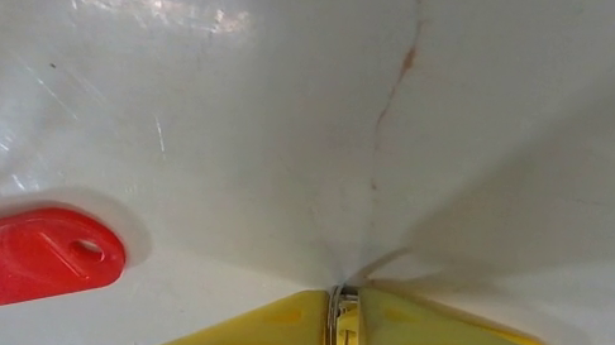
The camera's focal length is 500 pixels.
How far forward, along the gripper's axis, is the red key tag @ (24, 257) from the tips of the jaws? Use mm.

Moving straight along its axis, the tool tip reaches the level of the red key tag @ (24, 257) after 8 mm.

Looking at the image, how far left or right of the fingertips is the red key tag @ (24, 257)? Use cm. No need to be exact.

The arm's lateral step to align the jaws with the red key tag @ (24, 257) is 6 cm to the left.

